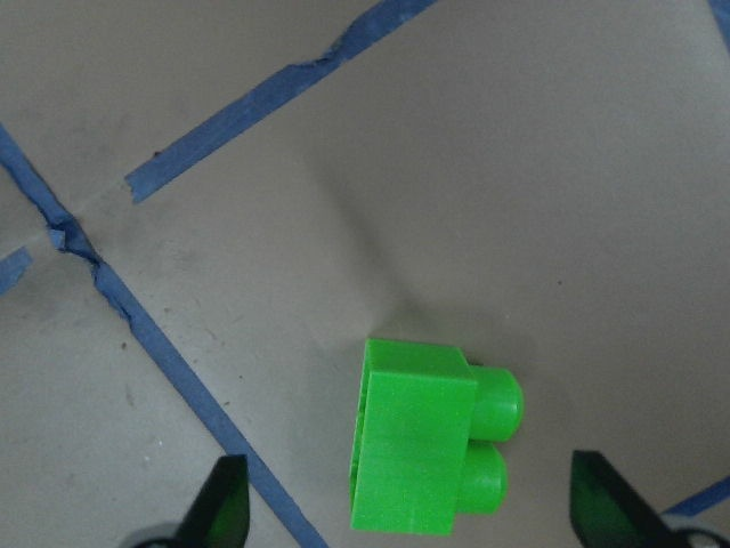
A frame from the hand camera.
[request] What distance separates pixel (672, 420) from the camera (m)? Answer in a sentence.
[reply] The camera is separated from pixel (672, 420) by 0.218 meters.
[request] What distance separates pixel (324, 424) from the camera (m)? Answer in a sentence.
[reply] The camera is separated from pixel (324, 424) by 0.214 meters.
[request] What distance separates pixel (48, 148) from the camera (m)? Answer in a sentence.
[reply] The camera is separated from pixel (48, 148) by 0.185 meters.
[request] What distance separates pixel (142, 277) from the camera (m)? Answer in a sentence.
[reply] The camera is separated from pixel (142, 277) by 0.197 meters.
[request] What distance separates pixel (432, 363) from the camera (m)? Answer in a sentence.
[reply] The camera is separated from pixel (432, 363) by 0.189 meters.
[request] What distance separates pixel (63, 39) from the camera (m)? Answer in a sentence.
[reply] The camera is separated from pixel (63, 39) by 0.177 meters.
